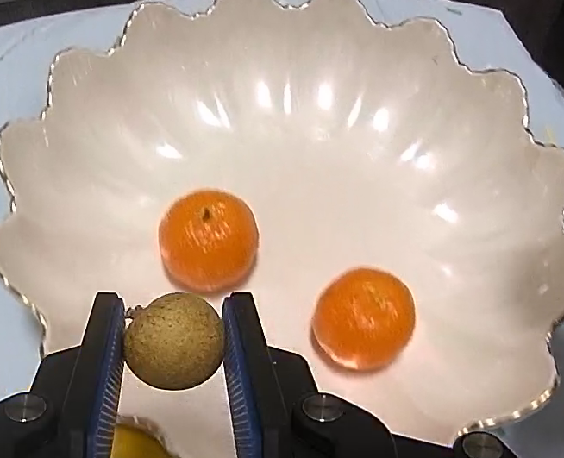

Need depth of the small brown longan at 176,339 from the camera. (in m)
About 0.104 m

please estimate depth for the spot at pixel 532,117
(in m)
About 0.358 m

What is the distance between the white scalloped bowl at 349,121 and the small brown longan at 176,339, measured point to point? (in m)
About 0.246 m

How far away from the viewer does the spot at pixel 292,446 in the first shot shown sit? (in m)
About 0.074 m

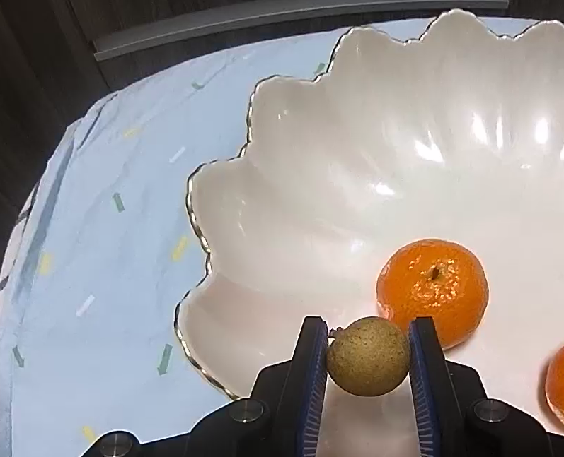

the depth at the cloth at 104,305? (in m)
About 0.225 m

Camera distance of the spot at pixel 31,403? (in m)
About 0.196 m

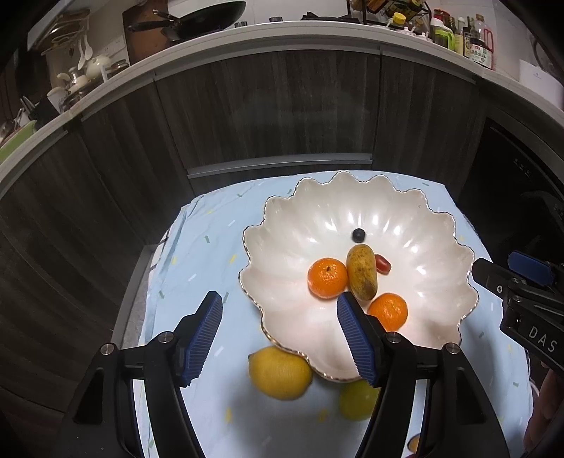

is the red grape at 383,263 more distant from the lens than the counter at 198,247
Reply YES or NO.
NO

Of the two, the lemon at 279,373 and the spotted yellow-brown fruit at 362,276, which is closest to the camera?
The lemon

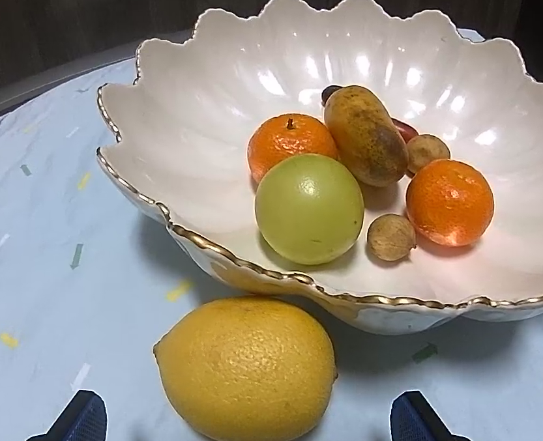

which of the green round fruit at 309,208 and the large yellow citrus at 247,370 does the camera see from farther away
The green round fruit

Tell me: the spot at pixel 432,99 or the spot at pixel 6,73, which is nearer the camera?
The spot at pixel 432,99

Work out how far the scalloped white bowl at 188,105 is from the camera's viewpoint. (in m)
About 0.243 m

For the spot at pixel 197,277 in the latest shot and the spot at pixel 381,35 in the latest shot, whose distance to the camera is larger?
The spot at pixel 381,35 in the latest shot

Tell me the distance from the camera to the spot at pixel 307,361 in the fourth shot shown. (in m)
About 0.115 m

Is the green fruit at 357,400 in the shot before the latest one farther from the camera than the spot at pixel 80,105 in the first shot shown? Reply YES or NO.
NO

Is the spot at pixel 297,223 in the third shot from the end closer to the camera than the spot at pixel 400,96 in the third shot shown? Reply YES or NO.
YES

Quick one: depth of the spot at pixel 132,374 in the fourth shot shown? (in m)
About 0.154 m

